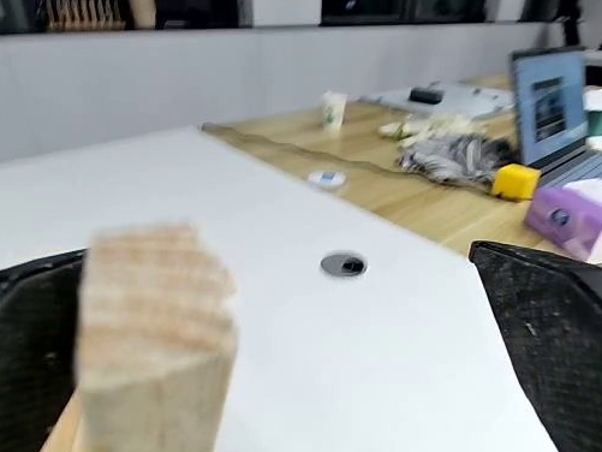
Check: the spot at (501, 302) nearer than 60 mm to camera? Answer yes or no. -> no
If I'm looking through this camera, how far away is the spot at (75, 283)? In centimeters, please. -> Roughly 7.5 cm from the viewpoint.
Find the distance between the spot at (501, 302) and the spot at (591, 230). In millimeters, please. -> The distance is about 481 mm.
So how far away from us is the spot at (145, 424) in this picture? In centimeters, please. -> 7.2 cm or so.
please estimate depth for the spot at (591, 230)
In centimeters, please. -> About 45.6 cm from the camera.
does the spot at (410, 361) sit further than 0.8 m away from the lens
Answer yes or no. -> no
